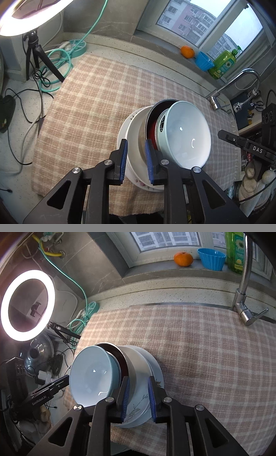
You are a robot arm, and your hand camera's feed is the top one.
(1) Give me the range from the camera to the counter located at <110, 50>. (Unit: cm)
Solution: The z-distance from the camera to the counter located at <110, 50> is 40.2 centimetres.
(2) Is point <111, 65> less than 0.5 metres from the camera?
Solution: Yes
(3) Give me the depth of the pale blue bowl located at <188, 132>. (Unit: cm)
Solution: The estimated depth of the pale blue bowl located at <188, 132> from the camera is 16.2 centimetres.
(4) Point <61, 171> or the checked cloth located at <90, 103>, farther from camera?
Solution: Between point <61, 171> and the checked cloth located at <90, 103>, the one lying at greater depth is the checked cloth located at <90, 103>.
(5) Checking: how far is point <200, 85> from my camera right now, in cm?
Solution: Point <200, 85> appears at a camera distance of 53.9 centimetres.
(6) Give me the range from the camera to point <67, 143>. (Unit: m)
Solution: The estimated depth of point <67, 143> from the camera is 0.185 metres.
